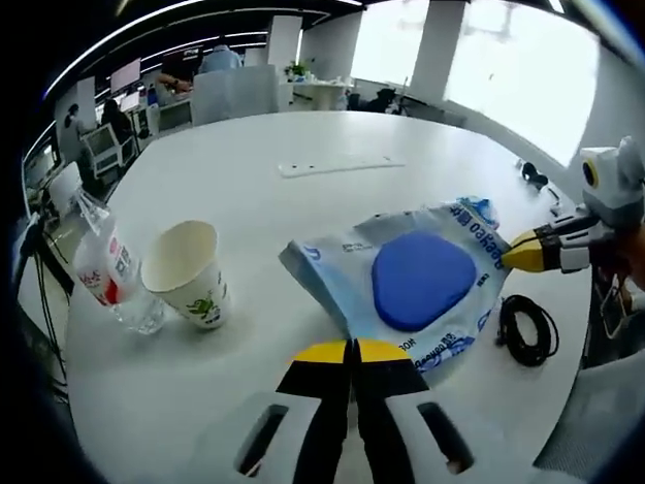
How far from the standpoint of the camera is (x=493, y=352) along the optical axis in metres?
0.16

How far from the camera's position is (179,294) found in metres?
0.13

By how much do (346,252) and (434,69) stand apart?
311.9cm

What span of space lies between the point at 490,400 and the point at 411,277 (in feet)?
0.55

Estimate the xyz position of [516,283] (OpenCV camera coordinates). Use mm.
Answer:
(298, 63, 235)

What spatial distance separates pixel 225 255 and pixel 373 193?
0.26 meters

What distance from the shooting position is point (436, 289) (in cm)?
14.8

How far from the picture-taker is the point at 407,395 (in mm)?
58

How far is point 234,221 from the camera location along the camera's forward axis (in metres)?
0.29

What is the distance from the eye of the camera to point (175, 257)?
16.4 centimetres

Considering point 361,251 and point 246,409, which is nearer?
point 246,409

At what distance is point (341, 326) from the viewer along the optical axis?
0.13 metres

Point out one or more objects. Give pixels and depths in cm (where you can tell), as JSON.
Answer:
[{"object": "tilted water bottle", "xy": [105, 277]}, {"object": "long white power strip", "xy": [340, 163], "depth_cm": 44.4}, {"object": "clear plastic bag", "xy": [345, 263]}, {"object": "black coiled cable", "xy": [525, 328]}, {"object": "paper cup", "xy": [185, 273], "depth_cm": 17.1}]

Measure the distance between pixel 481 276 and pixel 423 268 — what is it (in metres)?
0.07

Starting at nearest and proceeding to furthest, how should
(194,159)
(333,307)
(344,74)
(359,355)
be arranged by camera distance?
(359,355), (333,307), (194,159), (344,74)

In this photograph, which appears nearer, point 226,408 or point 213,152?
point 226,408

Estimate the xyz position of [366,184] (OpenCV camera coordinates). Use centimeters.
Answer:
(8.0, -10.7, 38.8)

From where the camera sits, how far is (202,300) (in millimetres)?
147
